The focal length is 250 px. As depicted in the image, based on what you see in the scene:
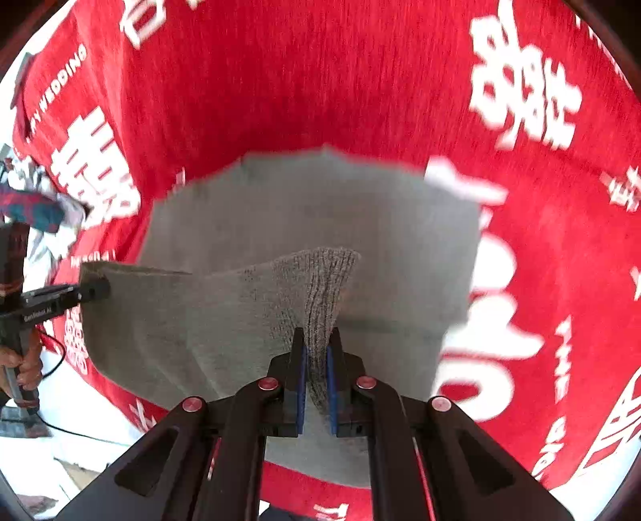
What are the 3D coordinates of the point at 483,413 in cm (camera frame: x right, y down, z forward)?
(16.6, 13.8, 17.4)

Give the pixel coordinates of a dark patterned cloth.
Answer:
(32, 209)

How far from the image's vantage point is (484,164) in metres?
0.246

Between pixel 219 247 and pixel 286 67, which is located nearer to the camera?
pixel 286 67

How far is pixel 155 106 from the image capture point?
0.228 meters

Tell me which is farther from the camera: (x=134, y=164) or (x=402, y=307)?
(x=134, y=164)

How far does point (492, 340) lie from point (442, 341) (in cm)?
5.7

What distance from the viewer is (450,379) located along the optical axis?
195mm

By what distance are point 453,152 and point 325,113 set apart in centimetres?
16.6

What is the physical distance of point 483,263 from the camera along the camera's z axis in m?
0.220

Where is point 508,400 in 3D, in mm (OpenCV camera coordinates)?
(197, 130, 170)

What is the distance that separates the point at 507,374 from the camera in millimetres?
179

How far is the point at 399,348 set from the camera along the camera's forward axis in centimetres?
20.5

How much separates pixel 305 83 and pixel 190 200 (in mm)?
237

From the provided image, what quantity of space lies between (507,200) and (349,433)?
31.7 cm

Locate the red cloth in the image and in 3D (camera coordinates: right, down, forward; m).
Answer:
[361,80], at (0.046, -0.196, 0.193)

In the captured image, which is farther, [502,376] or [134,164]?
[134,164]

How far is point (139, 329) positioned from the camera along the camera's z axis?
0.660 feet

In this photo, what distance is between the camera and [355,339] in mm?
212
